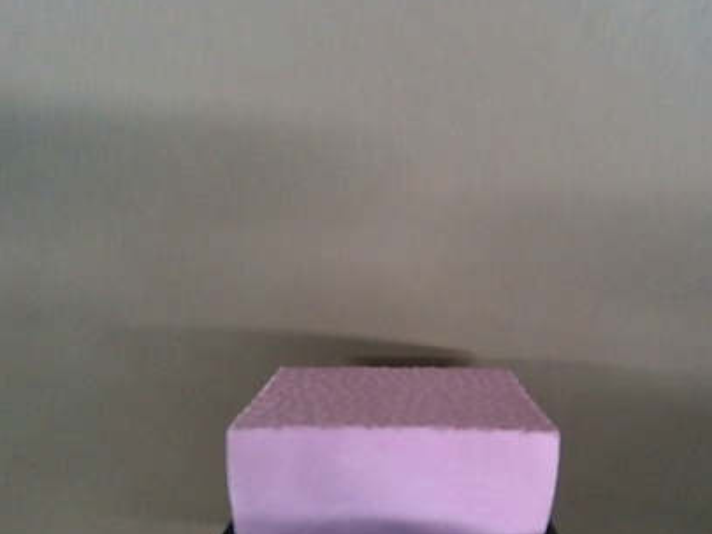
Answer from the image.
<question>Judging by depth only, is point <289, 95> nearer to the viewer than point <94, 353>? Reply YES or NO.</question>
<answer>YES</answer>
<question>Find the distance between point <338, 102> and the camera. (in cm)</question>
<answer>18.0</answer>
<question>Give me the range from the camera to point <261, 266>. (in cm)</question>
<answer>19.6</answer>
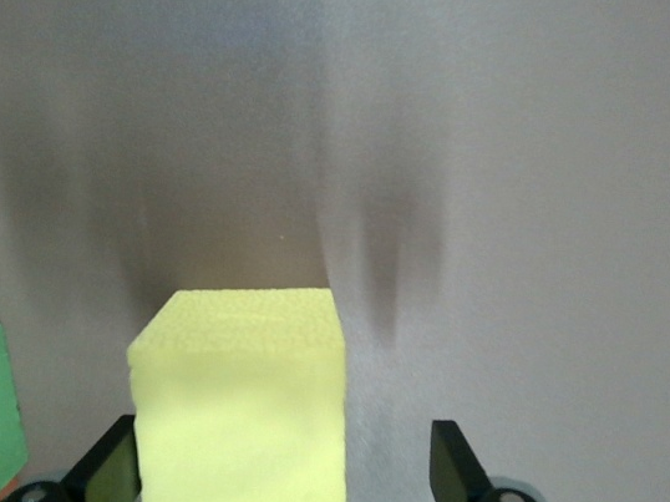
<question>Find the distance between point <629, 25> and the camera. (in cm)</question>
<answer>17.8</answer>
<question>Give me the range from the camera to point <424, 441>. (in cm)</question>
<answer>20.5</answer>
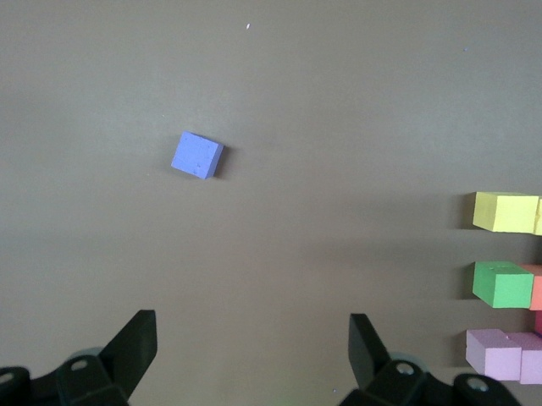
<question>Find the distance between point <255, 240> and the camera. (in cm)</question>
<answer>59.9</answer>
<question>Give me the range from the camera to point <146, 390>. (in cm)</question>
<answer>65.2</answer>
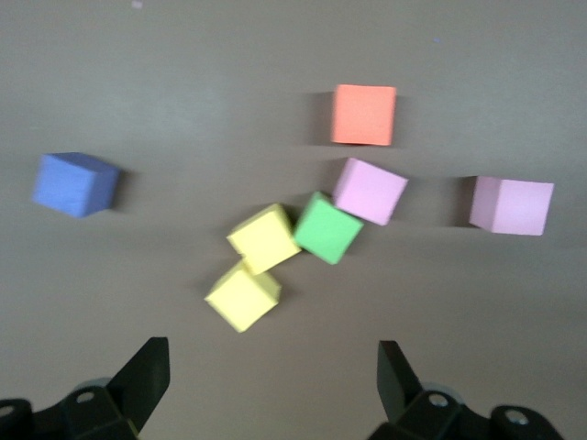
<question>Find the distance between point <95, 235> and the camera. (in cm)</question>
<answer>49.2</answer>
<question>Give me the range from the camera to point <359, 236>. (in cm)</question>
<answer>48.3</answer>
